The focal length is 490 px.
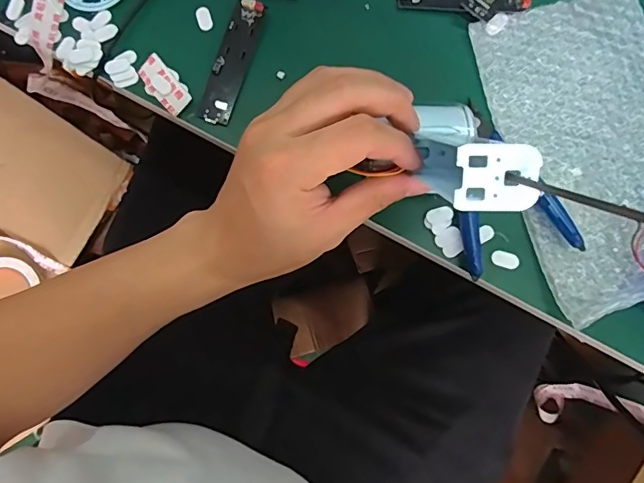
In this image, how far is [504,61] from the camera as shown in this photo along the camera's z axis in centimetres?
33.9

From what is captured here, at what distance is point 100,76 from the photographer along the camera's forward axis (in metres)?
0.338

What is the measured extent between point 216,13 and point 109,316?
0.224 m

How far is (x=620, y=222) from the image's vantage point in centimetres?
33.4

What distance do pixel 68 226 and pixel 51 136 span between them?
0.123 metres

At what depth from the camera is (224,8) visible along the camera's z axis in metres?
0.337

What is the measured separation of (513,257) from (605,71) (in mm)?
144

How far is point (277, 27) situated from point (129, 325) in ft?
0.745

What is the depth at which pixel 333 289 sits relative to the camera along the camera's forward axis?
900mm

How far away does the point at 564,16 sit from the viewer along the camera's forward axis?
337mm

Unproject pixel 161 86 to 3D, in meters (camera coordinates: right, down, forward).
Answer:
(-0.113, -0.109, 0.328)

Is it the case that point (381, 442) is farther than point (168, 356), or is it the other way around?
point (168, 356)

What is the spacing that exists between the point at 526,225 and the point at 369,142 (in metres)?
0.151

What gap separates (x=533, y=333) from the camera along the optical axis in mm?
506

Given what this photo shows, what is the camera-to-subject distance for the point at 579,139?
0.338m

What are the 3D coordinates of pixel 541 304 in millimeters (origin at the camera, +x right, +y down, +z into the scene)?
(145, 41, 338)

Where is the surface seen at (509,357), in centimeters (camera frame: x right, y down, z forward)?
(18.4, 11.3, 50.7)

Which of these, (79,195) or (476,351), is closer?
(476,351)

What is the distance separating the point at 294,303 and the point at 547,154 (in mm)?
621

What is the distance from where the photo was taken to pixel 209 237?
0.289 m

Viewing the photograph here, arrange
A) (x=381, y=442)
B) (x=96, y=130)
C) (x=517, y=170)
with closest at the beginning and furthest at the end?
(x=517, y=170) → (x=381, y=442) → (x=96, y=130)

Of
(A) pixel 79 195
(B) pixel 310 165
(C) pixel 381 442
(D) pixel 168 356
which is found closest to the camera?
(B) pixel 310 165

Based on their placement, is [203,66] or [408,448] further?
[408,448]
